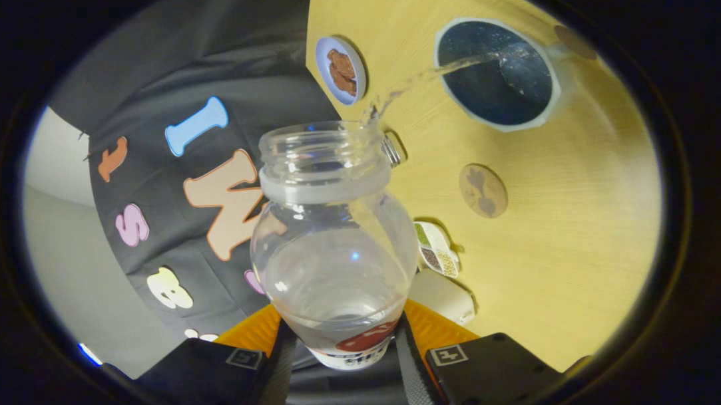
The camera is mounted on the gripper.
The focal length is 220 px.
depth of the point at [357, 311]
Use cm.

7.2 cm

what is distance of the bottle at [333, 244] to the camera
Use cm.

7.0 cm

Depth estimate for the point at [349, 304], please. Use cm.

7.1 cm

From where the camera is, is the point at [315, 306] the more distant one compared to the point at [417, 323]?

no

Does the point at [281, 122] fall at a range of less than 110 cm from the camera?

yes

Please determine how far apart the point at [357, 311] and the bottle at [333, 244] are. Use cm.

3.2 cm

